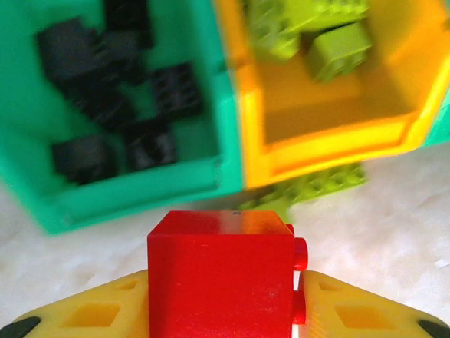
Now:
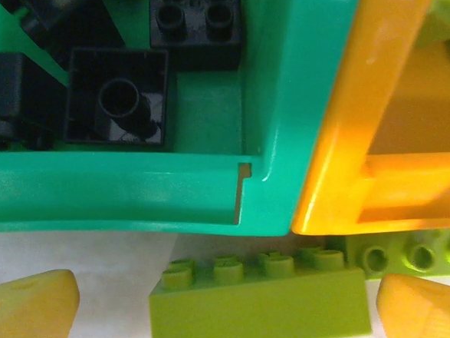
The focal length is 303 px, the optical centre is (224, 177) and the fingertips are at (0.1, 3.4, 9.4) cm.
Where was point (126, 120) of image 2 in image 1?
[153, 153]
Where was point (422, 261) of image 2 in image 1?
[313, 190]
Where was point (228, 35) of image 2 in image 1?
[192, 100]
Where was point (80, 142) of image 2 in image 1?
[135, 169]
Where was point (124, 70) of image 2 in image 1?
[146, 129]
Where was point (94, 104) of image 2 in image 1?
[135, 149]
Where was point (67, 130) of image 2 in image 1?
[126, 165]
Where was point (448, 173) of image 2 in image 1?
[304, 144]
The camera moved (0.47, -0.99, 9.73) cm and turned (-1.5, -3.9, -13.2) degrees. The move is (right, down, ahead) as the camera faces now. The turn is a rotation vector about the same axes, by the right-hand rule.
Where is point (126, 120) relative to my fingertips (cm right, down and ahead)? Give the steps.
In image 1: (153, 153)
Lens distortion: small
Without the rotation = (153, 153) rotated by (1.5, 3.9, 13.2) degrees = (182, 132)
Shift in x = 182 - 126 = 56 px
Pixels from centre = 182 - 224 = -42 px
Depth = (focal length × move right - pixels from centre × move ahead) / shift = (303 × 0.47 - (-42) × 9.73) / 56 = (142.41 - (-408.66)) / 56 = 551.07 / 56 = 9.8 cm
Right of the camera = (x - centre x) × depth / focal length = (126 - 224) × 9.8 / 303 = -3.2 cm
Down from the camera = (y - centre y) × depth / focal length = (120 - 177) × 9.8 / 303 = -1.8 cm
Offset = (right, down, depth) - fingertips = (-3.2, -1.8, 9.8) - (0.1, 3.4, 9.4) = (-3.3, -5.2, 0.4) cm
Between the fingers? no
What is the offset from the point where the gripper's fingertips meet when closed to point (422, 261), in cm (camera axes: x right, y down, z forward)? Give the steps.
In image 1: (313, 190)
Lens distortion: small
Without the rotation = (313, 190) rotated by (1.5, 3.9, 13.2) degrees = (331, 205)
Shift in x = 331 - 422 = -91 px
Pixels from centre = 331 - 224 = 107 px
Depth = (focal length × move right - pixels from centre × move ahead) / shift = (303 × 0.47 - 107 × 9.73) / (-91) = (142.41 - 1041.11) / (-91) = -898.7 / (-91) = 9.9 cm
Right of the camera = (x - centre x) × depth / focal length = (422 - 224) × 9.9 / 303 = 6.5 cm
Down from the camera = (y - centre y) × depth / focal length = (261 - 177) × 9.9 / 303 = 2.7 cm
Offset = (right, down, depth) - fingertips = (6.5, 2.7, 9.9) - (0.1, 3.4, 9.4) = (6.4, -0.7, 0.5) cm
Between the fingers? no
